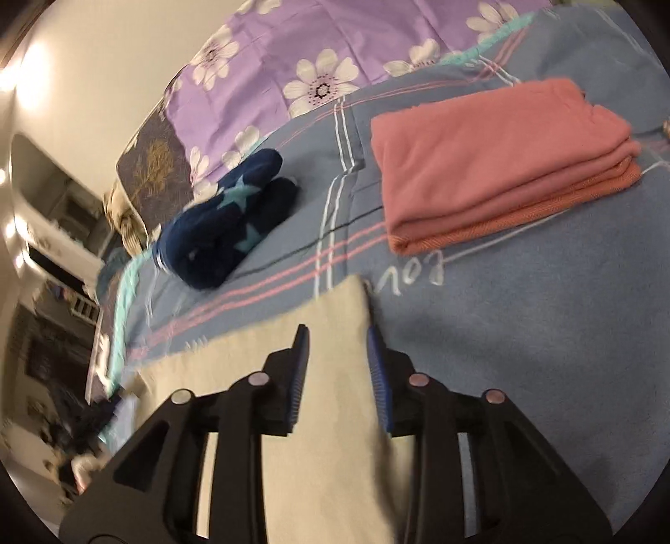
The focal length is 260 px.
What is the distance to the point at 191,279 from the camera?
27.1cm

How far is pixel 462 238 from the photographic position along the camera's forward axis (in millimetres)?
133

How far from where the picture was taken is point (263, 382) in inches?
2.99

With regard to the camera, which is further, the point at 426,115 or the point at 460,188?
the point at 426,115

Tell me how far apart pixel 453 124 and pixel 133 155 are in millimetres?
1359

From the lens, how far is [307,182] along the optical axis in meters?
0.345

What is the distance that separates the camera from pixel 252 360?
0.647 ft

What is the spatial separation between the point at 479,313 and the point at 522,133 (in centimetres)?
11.8

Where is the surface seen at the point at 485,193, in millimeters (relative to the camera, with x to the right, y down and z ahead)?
(80, -38, 117)

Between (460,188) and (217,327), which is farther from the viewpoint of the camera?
(217,327)

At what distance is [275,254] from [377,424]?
0.633ft

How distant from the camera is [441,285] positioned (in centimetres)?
14.0

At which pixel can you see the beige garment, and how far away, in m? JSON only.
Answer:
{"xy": [319, 334], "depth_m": 0.167}

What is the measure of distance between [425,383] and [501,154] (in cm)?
13.3

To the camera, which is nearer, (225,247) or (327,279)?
(327,279)

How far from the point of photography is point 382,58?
1.689 ft

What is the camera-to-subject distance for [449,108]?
0.527 ft

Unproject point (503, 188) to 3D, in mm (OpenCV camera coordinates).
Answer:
(90, -41, 112)
